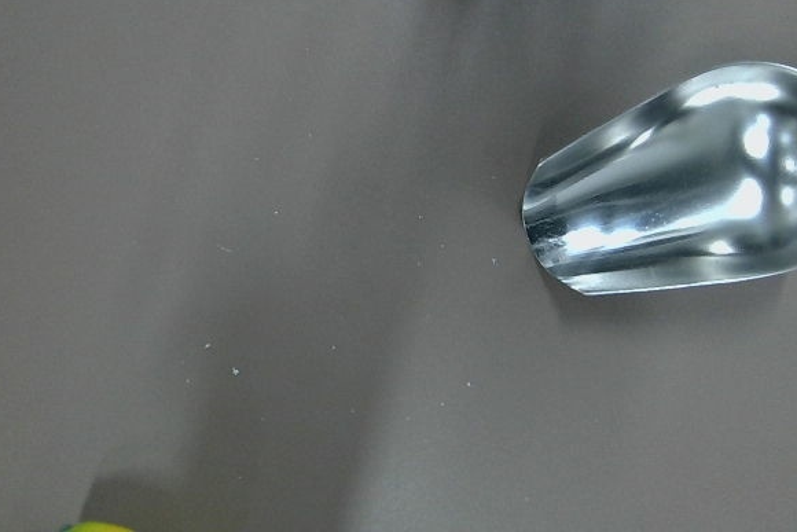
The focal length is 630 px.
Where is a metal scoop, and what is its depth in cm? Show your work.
Pixel: (694, 189)
Endpoints: (665, 91), (687, 285)
Size in the image = √((687 - 665)² + (285 - 91)²) = 195 px
Physical size ≈ 9.3 cm
Depth = focal length × physical size / size in the image = 630 × 9.3 / 195 = 30.0 cm
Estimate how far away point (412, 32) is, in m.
0.34
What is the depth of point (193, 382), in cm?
32.6
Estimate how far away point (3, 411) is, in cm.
32.7
